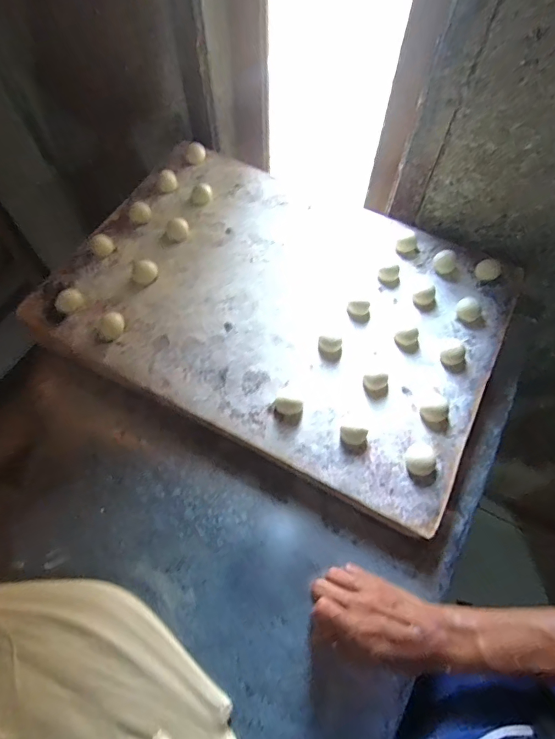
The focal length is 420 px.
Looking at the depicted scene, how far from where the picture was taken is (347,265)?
631mm

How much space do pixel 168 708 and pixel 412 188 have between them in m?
0.73

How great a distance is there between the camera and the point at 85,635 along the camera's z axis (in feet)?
1.39

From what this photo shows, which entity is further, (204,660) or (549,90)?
(549,90)

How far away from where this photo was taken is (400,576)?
477 millimetres

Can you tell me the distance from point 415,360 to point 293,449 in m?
0.20

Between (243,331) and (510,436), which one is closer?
(243,331)

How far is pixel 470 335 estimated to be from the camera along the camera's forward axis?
0.57 m

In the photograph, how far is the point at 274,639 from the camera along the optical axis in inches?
17.72

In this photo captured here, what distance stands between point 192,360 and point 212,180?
0.34 meters

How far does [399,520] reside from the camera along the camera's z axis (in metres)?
0.47

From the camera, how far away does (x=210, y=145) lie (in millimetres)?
768

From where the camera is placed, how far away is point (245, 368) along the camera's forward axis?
54.9 cm

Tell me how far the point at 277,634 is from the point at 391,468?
22.0cm

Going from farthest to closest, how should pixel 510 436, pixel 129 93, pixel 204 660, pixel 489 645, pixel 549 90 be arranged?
1. pixel 510 436
2. pixel 129 93
3. pixel 549 90
4. pixel 204 660
5. pixel 489 645

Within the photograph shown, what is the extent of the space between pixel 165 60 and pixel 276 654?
2.875 ft

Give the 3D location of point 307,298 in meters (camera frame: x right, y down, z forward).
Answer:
(0.043, -0.101, 0.600)

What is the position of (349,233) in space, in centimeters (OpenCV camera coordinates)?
(11.3, -21.5, 66.1)

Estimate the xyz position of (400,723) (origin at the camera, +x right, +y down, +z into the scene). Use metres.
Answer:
(0.122, 0.351, 0.416)

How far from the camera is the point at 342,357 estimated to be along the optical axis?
1.826 feet

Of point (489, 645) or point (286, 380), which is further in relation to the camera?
point (286, 380)

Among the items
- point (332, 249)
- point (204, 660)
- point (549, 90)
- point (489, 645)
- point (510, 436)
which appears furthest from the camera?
point (510, 436)

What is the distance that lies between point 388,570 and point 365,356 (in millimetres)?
260
